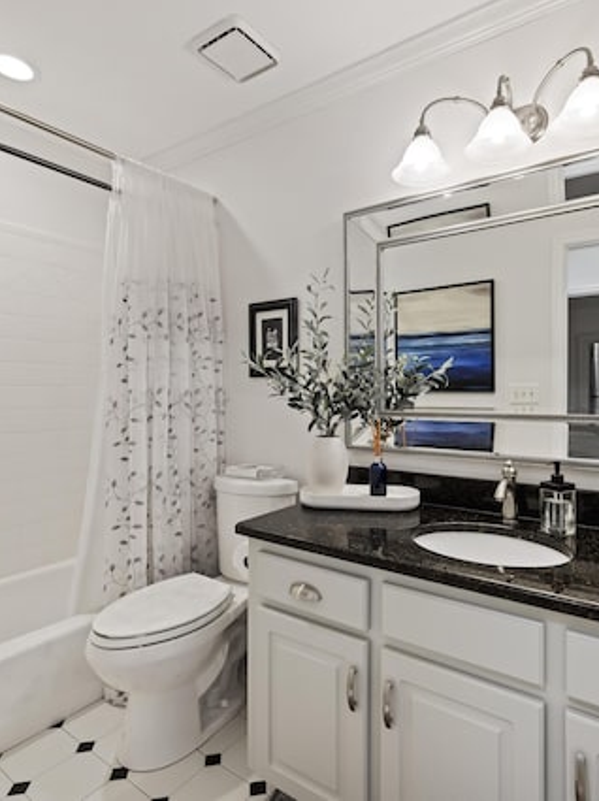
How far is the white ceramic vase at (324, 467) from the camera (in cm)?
169.3
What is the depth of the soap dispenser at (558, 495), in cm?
134.5
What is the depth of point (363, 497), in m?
1.61
